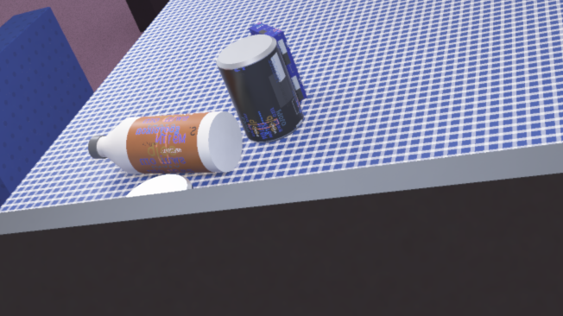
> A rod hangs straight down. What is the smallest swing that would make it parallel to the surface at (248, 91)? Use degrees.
0
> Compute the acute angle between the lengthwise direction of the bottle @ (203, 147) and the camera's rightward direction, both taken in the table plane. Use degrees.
24
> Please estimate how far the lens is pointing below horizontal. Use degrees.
31
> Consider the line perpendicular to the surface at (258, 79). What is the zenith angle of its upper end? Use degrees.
90
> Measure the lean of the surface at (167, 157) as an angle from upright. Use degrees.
8
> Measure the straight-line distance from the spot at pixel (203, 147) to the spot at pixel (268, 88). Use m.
0.100
